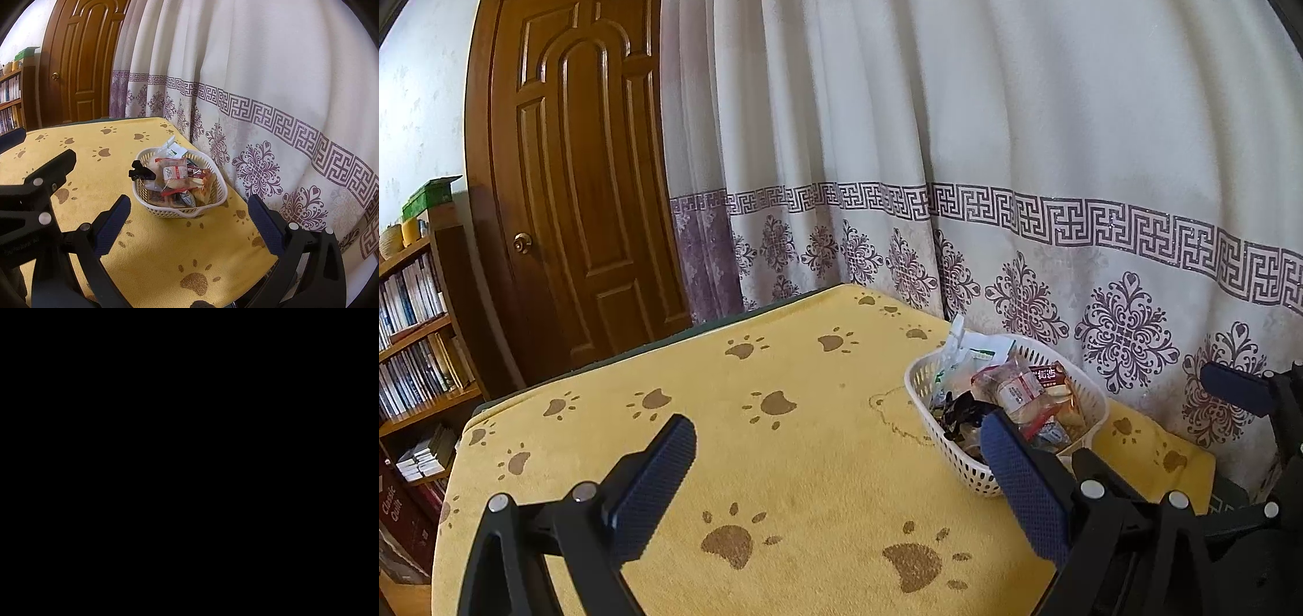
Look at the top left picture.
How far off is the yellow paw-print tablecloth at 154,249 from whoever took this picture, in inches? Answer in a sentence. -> The estimated depth of the yellow paw-print tablecloth at 154,249 from the camera is 7.8 inches.
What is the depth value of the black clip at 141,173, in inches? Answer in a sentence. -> The camera sees the black clip at 141,173 at a depth of 8.2 inches.
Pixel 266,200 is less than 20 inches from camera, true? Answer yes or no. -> Yes
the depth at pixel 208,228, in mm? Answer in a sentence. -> In camera coordinates, pixel 208,228 has a depth of 253 millimetres.
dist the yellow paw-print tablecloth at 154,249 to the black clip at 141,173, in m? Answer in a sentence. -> The distance separating the yellow paw-print tablecloth at 154,249 and the black clip at 141,173 is roughly 0.129 metres.
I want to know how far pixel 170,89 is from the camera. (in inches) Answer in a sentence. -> Pixel 170,89 is at a depth of 23.4 inches.
